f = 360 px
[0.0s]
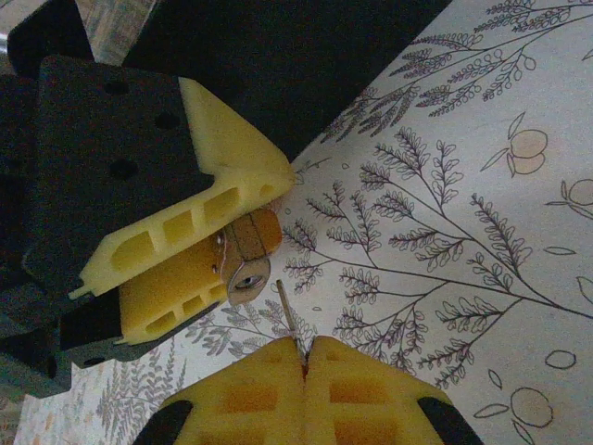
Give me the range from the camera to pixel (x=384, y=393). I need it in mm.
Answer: 68 millimeters.
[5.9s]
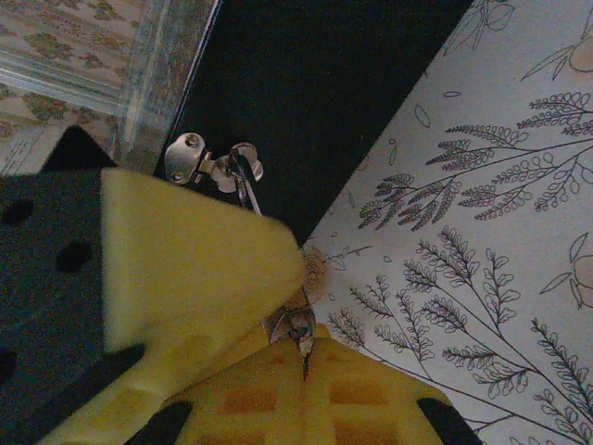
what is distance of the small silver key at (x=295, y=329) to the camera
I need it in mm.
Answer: 92 millimeters.
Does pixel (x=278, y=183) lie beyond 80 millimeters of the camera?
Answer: Yes.
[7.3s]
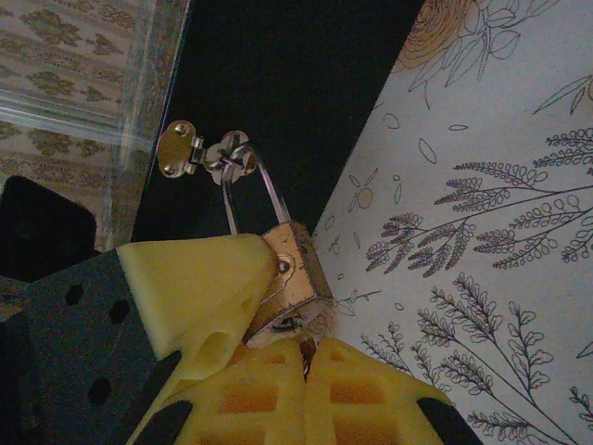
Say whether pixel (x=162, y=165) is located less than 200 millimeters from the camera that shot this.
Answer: Yes.
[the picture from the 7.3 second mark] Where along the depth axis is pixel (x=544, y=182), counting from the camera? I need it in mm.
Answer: 99 millimeters.
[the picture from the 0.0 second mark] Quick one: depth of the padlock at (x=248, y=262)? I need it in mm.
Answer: 98 millimeters.
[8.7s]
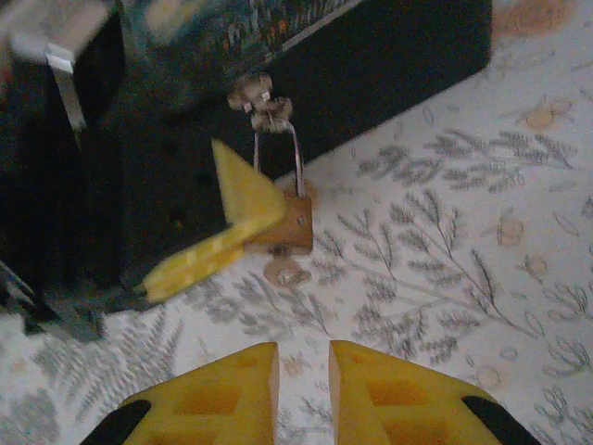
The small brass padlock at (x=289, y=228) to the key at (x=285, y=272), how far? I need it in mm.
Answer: 69 millimeters.
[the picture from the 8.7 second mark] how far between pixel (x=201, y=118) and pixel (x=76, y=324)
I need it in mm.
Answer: 108 millimeters.
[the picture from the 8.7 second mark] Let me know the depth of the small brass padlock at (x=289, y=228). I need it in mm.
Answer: 155 millimeters.
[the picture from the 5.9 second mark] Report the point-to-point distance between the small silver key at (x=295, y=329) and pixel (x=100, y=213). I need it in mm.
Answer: 55 millimeters.
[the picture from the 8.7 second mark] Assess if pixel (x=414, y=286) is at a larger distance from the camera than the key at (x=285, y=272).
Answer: No.
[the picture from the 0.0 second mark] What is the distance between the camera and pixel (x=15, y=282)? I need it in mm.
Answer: 66 millimeters.
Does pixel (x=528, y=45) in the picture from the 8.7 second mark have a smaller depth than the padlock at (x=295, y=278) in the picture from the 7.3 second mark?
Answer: No.
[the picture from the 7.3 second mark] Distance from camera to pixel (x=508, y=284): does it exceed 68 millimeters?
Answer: Yes.
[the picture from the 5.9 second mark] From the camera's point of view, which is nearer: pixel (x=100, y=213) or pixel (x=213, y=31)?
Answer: Pixel (x=100, y=213).
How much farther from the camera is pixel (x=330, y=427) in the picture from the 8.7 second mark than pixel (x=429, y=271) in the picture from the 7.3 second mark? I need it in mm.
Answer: 52 millimeters.
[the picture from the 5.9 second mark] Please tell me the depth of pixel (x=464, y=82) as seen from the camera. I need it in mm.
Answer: 131 millimeters.
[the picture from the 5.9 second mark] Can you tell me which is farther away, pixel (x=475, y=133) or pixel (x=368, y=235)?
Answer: Pixel (x=368, y=235).
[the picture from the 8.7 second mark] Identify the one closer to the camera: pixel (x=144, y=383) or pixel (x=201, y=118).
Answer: Pixel (x=201, y=118).
